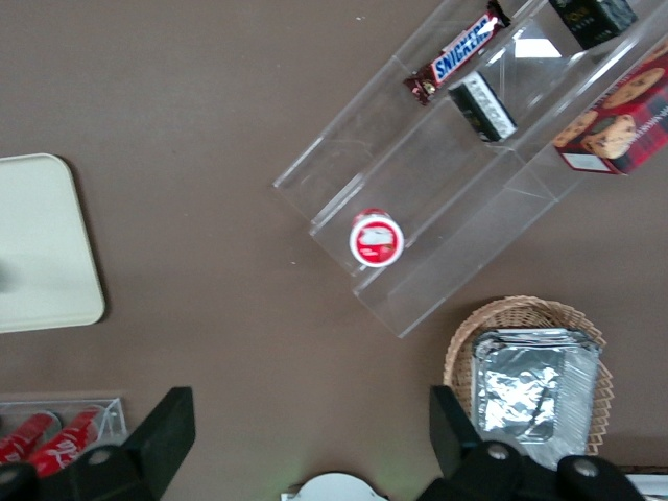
> I'm curious how wide the small dark box near (481, 105) is.
1) 3.9 centimetres
2) 7.9 centimetres
1
> Distance, the brown table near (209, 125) to the wicker basket near (460, 349)?
1) 22.1 centimetres
2) 104.6 centimetres
3) 48.1 centimetres
4) 10.2 centimetres
3
> Where along the depth axis is the red-lidded canister, counting from the camera?
1) 41.7 centimetres
2) 59.6 centimetres
1
> How far does the small dark box near (481, 105) extend at its longest?
1) 11.4 centimetres
2) 7.5 centimetres
2
> Which one is farther, camera-wise: the wicker basket or the cookie box near (615, 123)?
1) the cookie box
2) the wicker basket
2
> Guess how far the small dark box near (481, 105) is from the lens.
1) 41.4 centimetres
2) 12.1 centimetres
3) 22.4 centimetres
1
